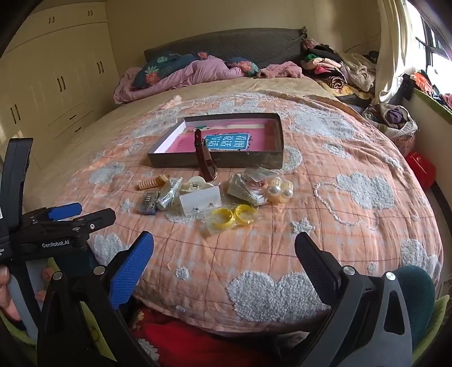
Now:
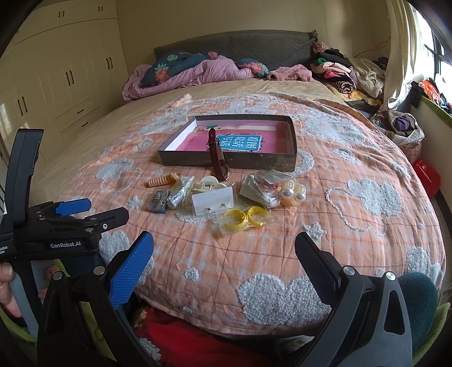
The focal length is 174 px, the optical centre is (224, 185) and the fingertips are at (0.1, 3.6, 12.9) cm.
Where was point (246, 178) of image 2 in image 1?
[233, 177]
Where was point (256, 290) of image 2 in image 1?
[245, 287]
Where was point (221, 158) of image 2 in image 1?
[208, 158]
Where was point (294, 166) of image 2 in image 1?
[282, 163]
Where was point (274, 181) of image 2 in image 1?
[260, 179]
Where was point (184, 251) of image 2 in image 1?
[174, 251]
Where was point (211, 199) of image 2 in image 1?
[199, 199]
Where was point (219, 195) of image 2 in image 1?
[206, 195]
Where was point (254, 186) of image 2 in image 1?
[241, 185]
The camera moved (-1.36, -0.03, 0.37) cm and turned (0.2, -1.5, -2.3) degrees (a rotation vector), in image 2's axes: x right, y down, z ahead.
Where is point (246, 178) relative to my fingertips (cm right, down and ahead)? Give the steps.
In image 1: (233, 177)
Lens distortion: small
Corrected for the turn = (233, 177) rotated by (-0.2, 1.5, 2.3) degrees = (238, 178)
Disparity in x = 238 − 246 = -8 px, too small to triangulate
Depth by eye ≈ 29.6 cm
Right of the camera = (x − centre x) × depth ÷ focal length = (246 − 224) × 29.6 ÷ 174 = 3.7 cm
Down from the camera = (y − centre y) × depth ÷ focal length = (178 − 185) × 29.6 ÷ 174 = -1.2 cm
From the fingertips = (right, down, depth) − fingertips = (3.7, -1.2, 29.6) − (0.1, 3.6, 12.9) = (3.6, -4.8, 16.7) cm
If I closed now, would that point be between the fingertips? no
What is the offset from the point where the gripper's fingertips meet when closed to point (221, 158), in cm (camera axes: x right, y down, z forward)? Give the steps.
In image 1: (208, 158)
Lens distortion: small
Corrected for the turn = (208, 158) rotated by (-0.2, 1.5, 2.3) degrees = (214, 158)
Disparity in x = 214 − 221 = -7 px, too small to triangulate
Depth by eye ≈ 33.5 cm
Right of the camera = (x − centre x) × depth ÷ focal length = (221 − 224) × 33.5 ÷ 174 = -0.6 cm
Down from the camera = (y − centre y) × depth ÷ focal length = (158 − 185) × 33.5 ÷ 174 = -5.2 cm
From the fingertips = (right, down, depth) − fingertips = (-0.6, -5.2, 33.5) − (0.1, 3.6, 12.9) = (-0.7, -8.8, 20.6) cm
If I closed now, would that point be between the fingertips? no
